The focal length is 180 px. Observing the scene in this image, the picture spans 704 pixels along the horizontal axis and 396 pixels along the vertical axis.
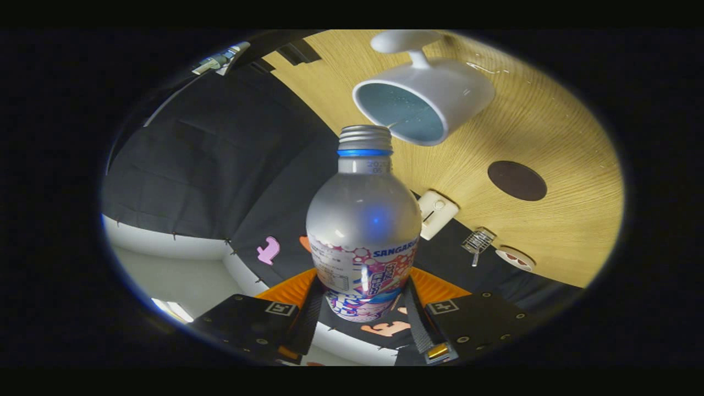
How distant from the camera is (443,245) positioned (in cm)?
65.7

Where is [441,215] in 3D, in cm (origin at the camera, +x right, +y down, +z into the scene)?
(21.3, 3.0, 41.1)

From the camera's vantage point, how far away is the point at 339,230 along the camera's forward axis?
7.5 cm

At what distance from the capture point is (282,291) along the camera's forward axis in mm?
91

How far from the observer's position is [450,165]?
23.6cm

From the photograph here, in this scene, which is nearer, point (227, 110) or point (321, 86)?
point (321, 86)

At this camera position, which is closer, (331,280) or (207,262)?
(331,280)

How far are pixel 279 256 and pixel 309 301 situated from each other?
0.870 meters

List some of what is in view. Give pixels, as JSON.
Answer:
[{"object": "wooden desk", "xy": [550, 137]}]

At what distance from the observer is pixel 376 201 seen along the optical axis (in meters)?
0.076

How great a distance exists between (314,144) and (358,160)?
826 mm

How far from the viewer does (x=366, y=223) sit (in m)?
0.073

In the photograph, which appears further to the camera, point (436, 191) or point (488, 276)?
point (488, 276)

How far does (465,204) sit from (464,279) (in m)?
0.511

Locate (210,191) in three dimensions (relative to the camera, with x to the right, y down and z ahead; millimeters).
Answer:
(-594, -66, 560)

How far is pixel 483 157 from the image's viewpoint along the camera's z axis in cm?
15.3

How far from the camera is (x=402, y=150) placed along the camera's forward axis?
0.323 meters

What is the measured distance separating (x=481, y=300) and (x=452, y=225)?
680 mm
